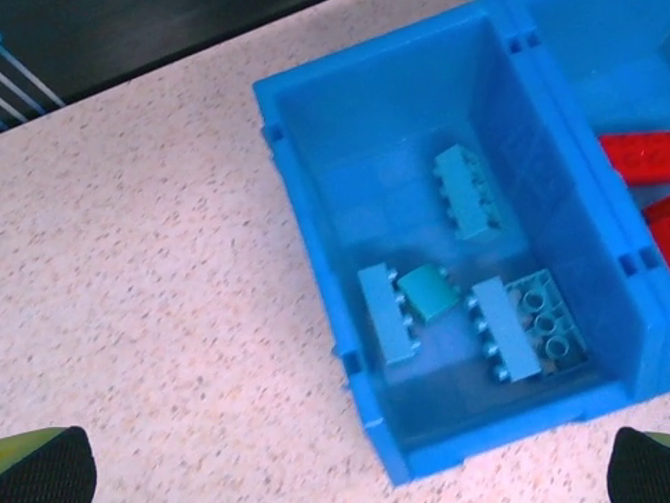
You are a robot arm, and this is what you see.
side shift to align with the light blue lego at (393, 328) (cm; use signs: + is right):
+2.7
range to the light blue lego at (393, 328) (cm):
34.1
